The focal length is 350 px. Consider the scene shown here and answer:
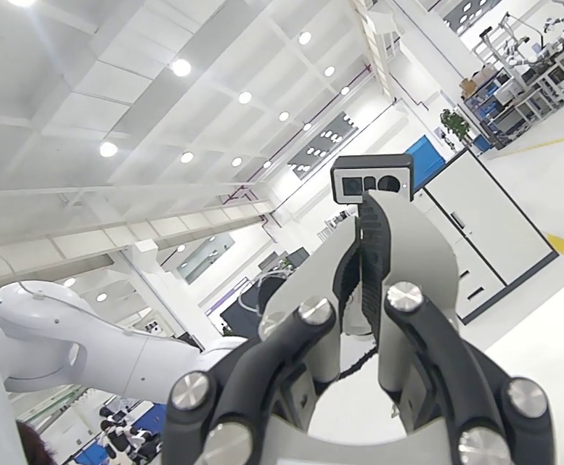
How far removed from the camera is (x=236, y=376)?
82 mm

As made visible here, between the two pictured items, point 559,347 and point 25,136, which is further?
point 25,136

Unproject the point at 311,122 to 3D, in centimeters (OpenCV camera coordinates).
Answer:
(62.2, -225.2, 699.5)

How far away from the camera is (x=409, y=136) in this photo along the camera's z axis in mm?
6456

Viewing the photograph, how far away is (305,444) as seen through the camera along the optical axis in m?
0.067

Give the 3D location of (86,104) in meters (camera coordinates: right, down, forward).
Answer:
(-2.119, -1.398, 4.002)

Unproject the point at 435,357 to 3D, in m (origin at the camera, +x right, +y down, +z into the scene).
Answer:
(0.036, 0.029, 0.077)

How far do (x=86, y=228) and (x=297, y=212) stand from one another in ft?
12.313

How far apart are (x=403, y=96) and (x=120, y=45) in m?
5.016

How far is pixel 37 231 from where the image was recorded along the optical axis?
5.114 meters

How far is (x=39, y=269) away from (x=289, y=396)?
223.64 inches

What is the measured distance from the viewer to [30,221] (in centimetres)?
498.2

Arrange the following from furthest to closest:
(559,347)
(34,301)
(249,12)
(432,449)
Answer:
(249,12)
(34,301)
(559,347)
(432,449)

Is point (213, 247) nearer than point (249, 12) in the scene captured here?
No

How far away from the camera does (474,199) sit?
2083 millimetres

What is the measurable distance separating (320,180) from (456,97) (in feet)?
9.949

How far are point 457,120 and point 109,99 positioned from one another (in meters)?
5.296

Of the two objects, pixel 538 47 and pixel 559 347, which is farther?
pixel 538 47

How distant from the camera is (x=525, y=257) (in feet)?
6.591

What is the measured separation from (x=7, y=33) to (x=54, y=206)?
8.517ft

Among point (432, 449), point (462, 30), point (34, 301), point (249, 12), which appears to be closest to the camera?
point (432, 449)

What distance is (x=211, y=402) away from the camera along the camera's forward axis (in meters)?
0.082

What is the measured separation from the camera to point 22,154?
425.7 cm
